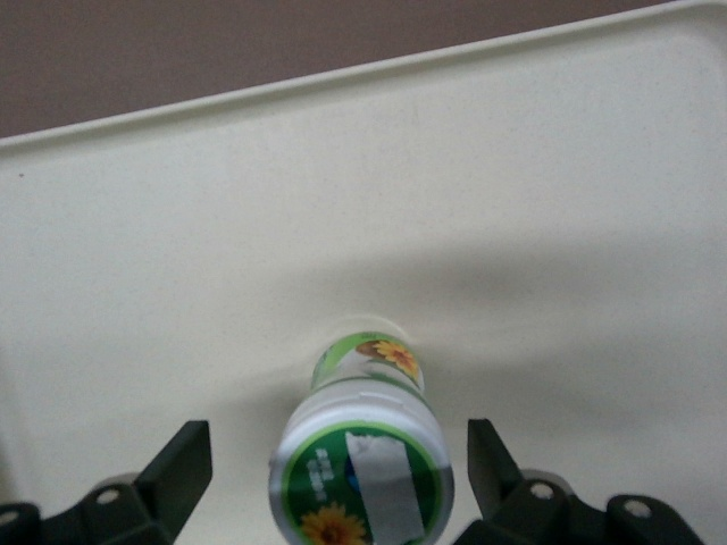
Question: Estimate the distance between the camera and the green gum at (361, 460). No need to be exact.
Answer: Approximately 12 cm.

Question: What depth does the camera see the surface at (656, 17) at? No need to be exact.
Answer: Approximately 18 cm.

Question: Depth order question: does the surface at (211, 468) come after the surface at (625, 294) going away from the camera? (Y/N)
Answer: N.

